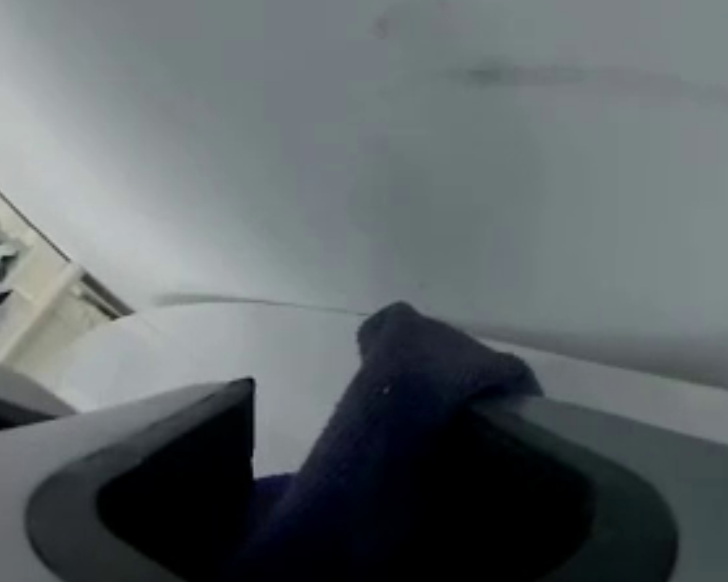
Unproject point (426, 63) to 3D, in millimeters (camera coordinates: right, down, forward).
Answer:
(15, -50, 78)

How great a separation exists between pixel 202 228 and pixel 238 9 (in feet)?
0.521

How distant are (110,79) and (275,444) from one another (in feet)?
0.641

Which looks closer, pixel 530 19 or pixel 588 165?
pixel 530 19

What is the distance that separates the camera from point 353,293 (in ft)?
0.642

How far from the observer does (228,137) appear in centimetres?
13.5

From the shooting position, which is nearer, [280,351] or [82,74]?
[82,74]

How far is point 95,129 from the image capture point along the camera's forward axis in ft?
0.613

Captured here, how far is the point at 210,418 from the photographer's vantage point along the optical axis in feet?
0.251

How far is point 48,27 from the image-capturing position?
12.5 cm

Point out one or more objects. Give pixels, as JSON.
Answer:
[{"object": "dark blue fabric cloth", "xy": [330, 567]}]

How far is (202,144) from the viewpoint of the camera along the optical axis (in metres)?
0.149

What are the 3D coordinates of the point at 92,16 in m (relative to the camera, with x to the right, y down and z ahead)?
(-0.107, -0.101, 0.108)

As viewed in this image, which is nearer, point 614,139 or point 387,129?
point 614,139

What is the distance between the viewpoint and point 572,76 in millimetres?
66

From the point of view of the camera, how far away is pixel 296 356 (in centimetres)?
22.8

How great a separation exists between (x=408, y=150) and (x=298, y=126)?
0.037 m

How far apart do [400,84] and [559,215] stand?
55 millimetres
